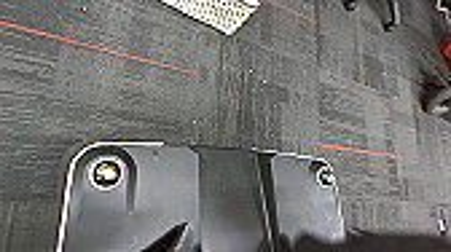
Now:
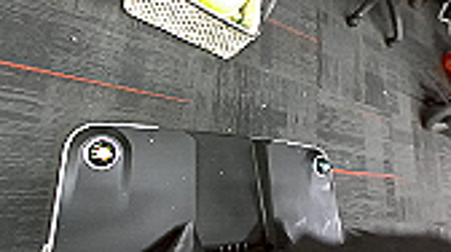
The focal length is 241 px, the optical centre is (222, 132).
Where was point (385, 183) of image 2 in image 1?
[387, 163]
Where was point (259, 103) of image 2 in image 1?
[261, 78]
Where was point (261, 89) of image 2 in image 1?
[263, 65]
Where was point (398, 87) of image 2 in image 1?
[398, 70]
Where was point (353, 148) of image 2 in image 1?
[354, 127]
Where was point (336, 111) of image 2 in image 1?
[337, 90]
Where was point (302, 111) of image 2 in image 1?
[302, 88]
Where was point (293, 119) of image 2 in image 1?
[295, 95]
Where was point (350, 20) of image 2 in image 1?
[347, 3]
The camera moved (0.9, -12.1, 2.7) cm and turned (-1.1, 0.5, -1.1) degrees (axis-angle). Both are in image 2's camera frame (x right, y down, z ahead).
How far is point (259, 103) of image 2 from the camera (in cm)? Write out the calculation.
In image 1: (261, 78)
Lens distortion: small
Without the rotation = (261, 78) rotated by (1.1, -0.5, 1.1) degrees = (260, 74)
Shift in y = 74 - 103 = -29 px
Pixels from centre = 74 - 132 = -58 px
Depth = (focal length * move down - pixels from centre * move ahead) / shift = (241 * (-12.1) - (-58) * 2.7) / (-29) = (-2916.1 - (-156.6)) / (-29) = -2759.5 / (-29) = 95.2 cm
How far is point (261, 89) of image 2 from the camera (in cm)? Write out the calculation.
In image 1: (263, 65)
Lens distortion: small
Without the rotation = (263, 65) rotated by (1.1, -0.5, 1.1) degrees = (262, 61)
Shift in y = 61 - 89 = -28 px
Pixels from centre = 61 - 132 = -71 px
Depth = (focal length * move down - pixels from centre * move ahead) / shift = (241 * (-12.1) - (-71) * 2.7) / (-28) = (-2916.1 - (-191.7)) / (-28) = -2724.4 / (-28) = 97.3 cm
